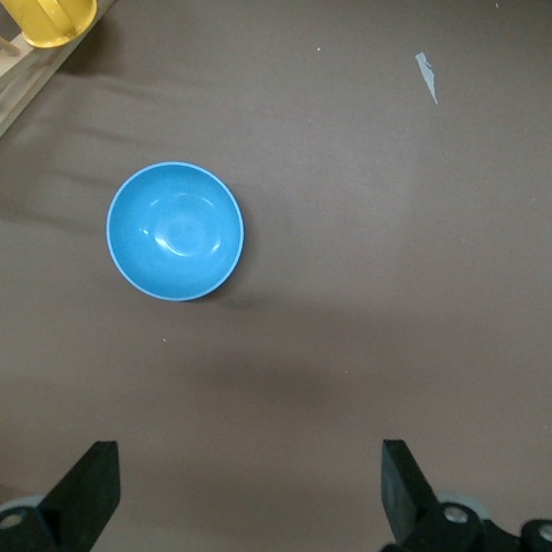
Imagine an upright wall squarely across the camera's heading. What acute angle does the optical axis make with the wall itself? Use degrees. 6
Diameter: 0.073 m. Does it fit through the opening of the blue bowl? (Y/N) Y
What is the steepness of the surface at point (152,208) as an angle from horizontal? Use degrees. 34
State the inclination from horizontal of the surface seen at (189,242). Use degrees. 2
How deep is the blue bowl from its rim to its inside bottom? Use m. 0.039
